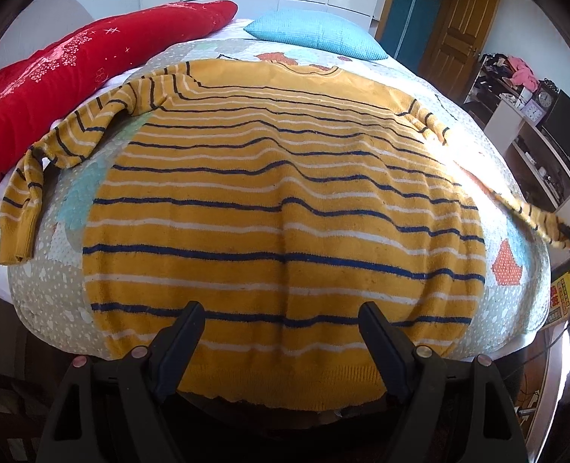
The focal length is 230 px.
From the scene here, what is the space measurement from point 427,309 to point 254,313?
129 millimetres

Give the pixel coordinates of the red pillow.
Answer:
[39,87]

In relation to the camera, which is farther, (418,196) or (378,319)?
(418,196)

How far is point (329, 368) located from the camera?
13.0cm

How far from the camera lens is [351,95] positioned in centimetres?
32.9

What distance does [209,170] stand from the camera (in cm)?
18.4

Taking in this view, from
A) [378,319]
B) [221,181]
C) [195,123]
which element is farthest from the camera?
[195,123]

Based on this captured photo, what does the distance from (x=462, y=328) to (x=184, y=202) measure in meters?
0.254

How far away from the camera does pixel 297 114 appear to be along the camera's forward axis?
261mm

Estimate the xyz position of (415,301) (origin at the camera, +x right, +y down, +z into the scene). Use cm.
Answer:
(10.0, 5.2, 15.0)

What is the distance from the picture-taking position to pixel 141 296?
0.125 metres

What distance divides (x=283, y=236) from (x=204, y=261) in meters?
0.054

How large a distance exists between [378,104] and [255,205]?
1.040 feet

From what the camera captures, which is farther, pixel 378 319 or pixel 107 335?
pixel 107 335

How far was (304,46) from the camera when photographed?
532 mm

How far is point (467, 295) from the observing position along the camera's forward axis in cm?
15.4

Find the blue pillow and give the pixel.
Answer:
[314, 34]

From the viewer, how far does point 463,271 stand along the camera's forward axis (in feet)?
0.541

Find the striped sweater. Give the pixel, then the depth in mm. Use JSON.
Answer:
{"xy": [284, 223], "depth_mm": 152}

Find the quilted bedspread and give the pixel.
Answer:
(51, 313)

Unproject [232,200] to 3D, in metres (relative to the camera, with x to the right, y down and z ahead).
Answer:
(-0.039, -0.023, 0.167)
